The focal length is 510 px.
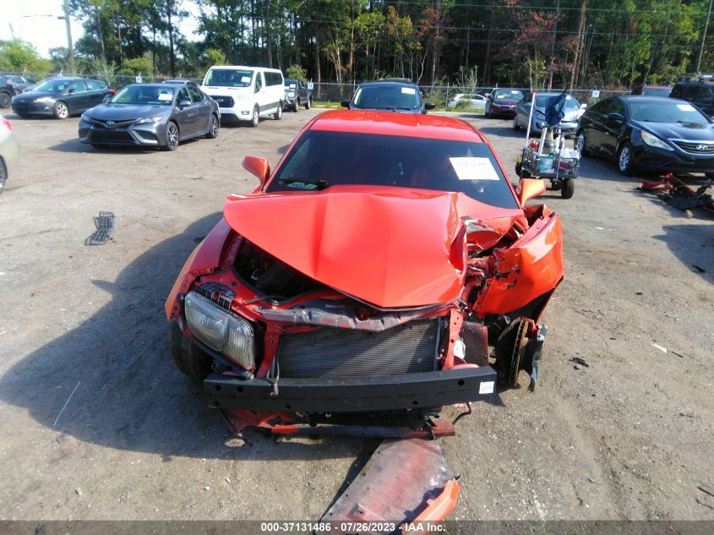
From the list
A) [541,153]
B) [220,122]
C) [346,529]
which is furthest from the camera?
[220,122]

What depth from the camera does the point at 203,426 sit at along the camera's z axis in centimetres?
311

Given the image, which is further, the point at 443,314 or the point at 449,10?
the point at 449,10

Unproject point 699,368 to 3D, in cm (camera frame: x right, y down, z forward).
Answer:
(265, 78, 396)

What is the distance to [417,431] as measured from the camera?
2.89 meters

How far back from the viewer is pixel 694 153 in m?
10.0

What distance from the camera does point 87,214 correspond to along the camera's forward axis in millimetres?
7246

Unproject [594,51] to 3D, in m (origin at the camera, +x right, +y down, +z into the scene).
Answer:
(23.48, -21.31, 50.66)

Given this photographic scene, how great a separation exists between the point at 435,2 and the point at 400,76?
27.1ft

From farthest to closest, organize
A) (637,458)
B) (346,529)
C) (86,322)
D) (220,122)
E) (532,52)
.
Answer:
1. (532,52)
2. (220,122)
3. (86,322)
4. (637,458)
5. (346,529)

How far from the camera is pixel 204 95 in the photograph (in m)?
14.6

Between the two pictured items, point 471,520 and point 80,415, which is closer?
point 471,520

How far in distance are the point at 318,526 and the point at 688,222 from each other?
26.4 ft

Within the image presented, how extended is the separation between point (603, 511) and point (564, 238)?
16.3ft

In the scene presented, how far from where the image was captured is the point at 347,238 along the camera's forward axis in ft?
9.35

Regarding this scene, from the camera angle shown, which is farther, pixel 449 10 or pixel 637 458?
pixel 449 10

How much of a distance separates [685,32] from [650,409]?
54426 mm

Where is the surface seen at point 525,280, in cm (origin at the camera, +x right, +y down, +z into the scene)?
(105, 8, 319)

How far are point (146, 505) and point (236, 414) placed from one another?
2.03 ft

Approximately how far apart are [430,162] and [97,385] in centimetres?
291

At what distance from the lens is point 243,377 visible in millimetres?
2609

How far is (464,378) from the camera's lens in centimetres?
257

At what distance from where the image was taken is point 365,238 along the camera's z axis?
9.36 feet
